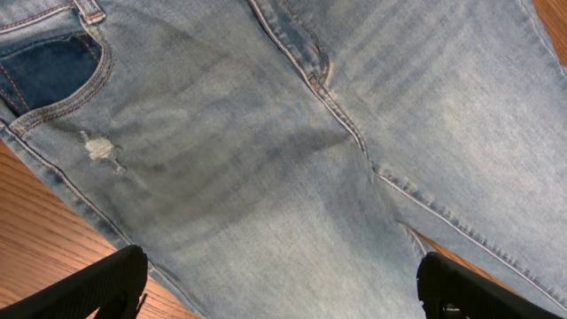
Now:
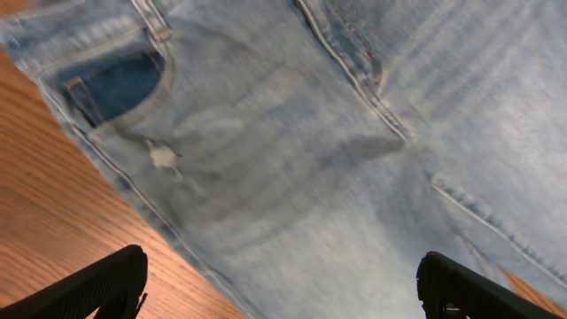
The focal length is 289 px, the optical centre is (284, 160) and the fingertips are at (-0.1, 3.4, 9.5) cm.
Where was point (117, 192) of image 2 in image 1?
[48, 187]
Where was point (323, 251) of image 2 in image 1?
[272, 244]
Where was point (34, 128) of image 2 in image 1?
out of view
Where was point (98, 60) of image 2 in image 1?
[18, 41]
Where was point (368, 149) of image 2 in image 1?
[315, 140]
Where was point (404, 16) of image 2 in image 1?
[349, 10]
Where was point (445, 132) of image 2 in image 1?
[391, 124]
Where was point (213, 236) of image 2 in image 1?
[157, 231]
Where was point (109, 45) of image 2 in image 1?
[31, 25]
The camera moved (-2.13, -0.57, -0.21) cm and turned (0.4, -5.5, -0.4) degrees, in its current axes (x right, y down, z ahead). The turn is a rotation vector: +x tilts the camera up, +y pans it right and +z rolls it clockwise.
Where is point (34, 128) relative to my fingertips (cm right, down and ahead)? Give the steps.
Same point in image 1: out of view, so can't triangulate
Estimated depth ≈ 22.8 cm
Right of the camera ≈ -20.0 cm
Down from the camera ≈ -2.6 cm
Offset = (right, down, depth) - fingertips = (-20.0, -2.6, 22.8) - (-0.1, 3.4, 9.5) = (-19.9, -6.0, 13.3) cm
Between the fingers? no
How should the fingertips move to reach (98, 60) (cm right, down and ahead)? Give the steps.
Same point in image 1: (18, 41)
Lens distortion: small
Without the rotation = (18, 41) rotated by (-0.4, 5.5, 0.4) degrees = (67, 51)
Shift in x = 67 - 98 = -31 px
Pixels from centre = 67 - 284 = -217 px
Depth = (focal length * move right - pixels from centre * move ahead) / shift = (289 * (-2.13) - (-217) * (-0.21)) / (-31) = (-615.57 - 45.57) / (-31) = -661.14 / (-31) = 21.3 cm
Right of the camera ≈ -13.8 cm
Down from the camera ≈ -7.5 cm
Offset = (right, down, depth) - fingertips = (-13.8, -7.5, 21.3) - (-0.1, 3.4, 9.5) = (-13.7, -10.9, 11.8) cm
Between the fingers? no
